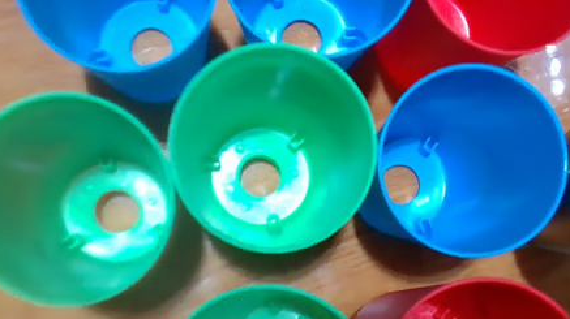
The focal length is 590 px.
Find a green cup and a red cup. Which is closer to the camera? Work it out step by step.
Green cup: at (270, 108), depth ≈ 27.7 cm
Red cup: at (450, 31), depth ≈ 22.8 cm
Comparison: 22.8 < 27.7
Closer: red cup
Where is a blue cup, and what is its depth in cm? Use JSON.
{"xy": [474, 134], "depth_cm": 27.9}
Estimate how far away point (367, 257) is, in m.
0.322
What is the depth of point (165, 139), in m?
0.313
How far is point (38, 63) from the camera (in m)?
0.308
